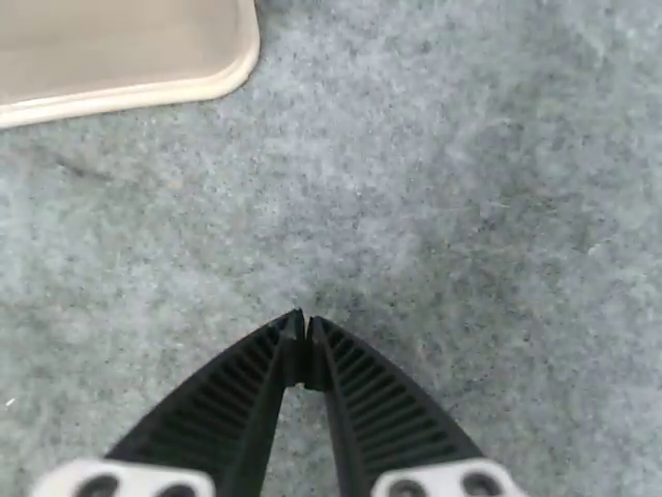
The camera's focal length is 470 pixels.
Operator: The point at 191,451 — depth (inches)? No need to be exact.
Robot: Around 3 in
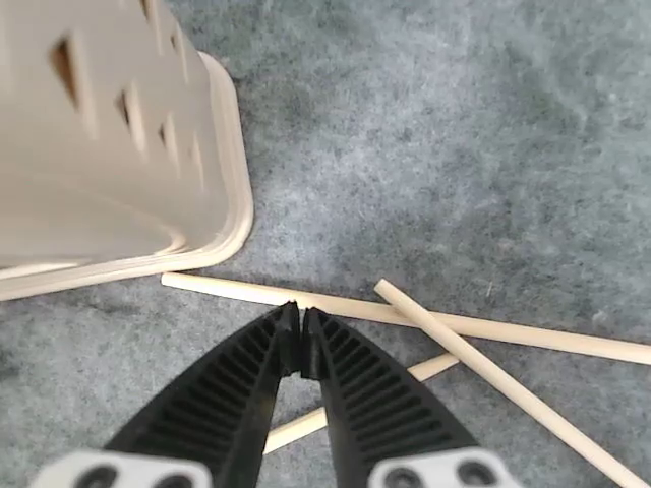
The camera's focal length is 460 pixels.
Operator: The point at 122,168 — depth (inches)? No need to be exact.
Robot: Around 3 in
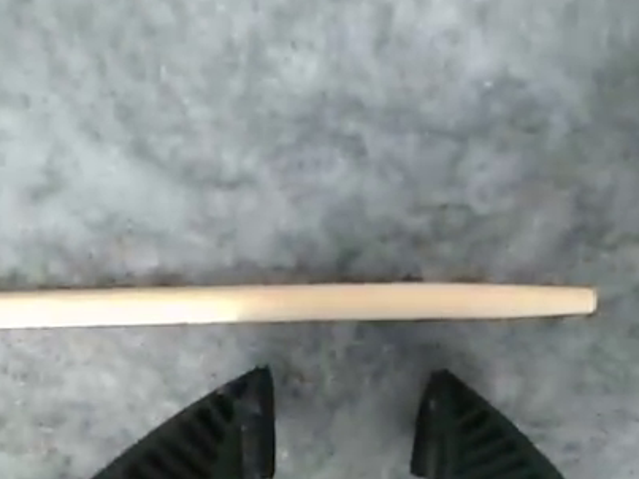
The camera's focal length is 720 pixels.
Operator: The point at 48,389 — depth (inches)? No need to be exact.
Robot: Around 5 in
